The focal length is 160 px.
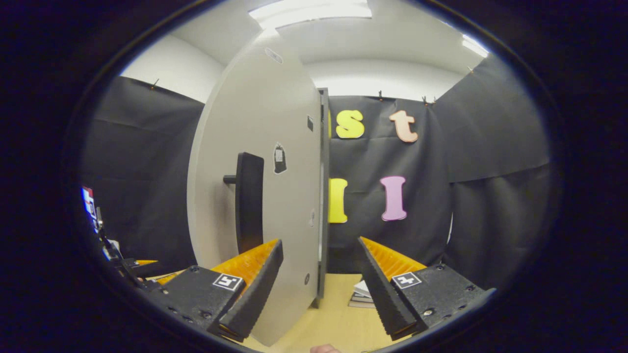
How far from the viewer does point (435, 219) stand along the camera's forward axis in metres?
0.74

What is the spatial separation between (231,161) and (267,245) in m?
0.12

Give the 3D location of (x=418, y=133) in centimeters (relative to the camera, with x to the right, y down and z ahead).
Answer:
(68.5, -35.6, 84.4)

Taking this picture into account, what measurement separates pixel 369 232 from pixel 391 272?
85.5cm

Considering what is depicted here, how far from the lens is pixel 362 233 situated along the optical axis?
84.9cm

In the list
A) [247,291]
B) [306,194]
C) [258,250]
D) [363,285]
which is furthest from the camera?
[363,285]

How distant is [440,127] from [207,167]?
1.23 metres

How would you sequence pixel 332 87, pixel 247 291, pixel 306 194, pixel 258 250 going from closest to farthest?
1. pixel 247 291
2. pixel 258 250
3. pixel 306 194
4. pixel 332 87

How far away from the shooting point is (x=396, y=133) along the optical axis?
889mm

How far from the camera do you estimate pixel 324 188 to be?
436 millimetres

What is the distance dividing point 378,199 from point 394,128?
1.786ft

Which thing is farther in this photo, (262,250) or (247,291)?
(262,250)

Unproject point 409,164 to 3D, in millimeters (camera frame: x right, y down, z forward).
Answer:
(573, -108, 834)

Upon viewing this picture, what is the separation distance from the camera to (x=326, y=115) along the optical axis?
46.1 centimetres

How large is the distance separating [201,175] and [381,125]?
1063mm

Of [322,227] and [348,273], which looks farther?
[348,273]

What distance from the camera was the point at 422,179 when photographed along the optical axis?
80.0 cm

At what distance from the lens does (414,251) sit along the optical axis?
76.7 cm

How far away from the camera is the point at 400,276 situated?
68mm

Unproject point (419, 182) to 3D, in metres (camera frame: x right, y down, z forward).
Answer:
(0.631, 0.014, 0.803)

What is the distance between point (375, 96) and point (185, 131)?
147.3cm

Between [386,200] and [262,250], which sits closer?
[262,250]

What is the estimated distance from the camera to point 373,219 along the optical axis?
33.38 inches
